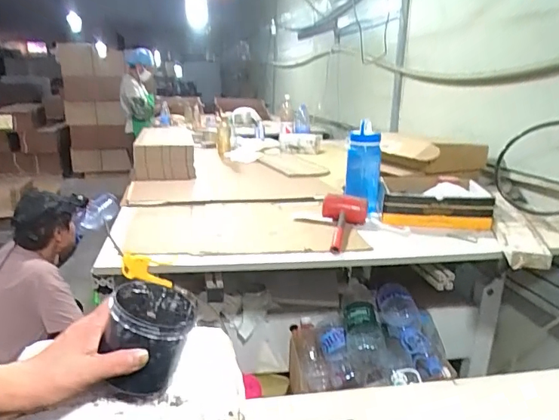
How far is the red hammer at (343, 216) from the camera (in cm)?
122.7
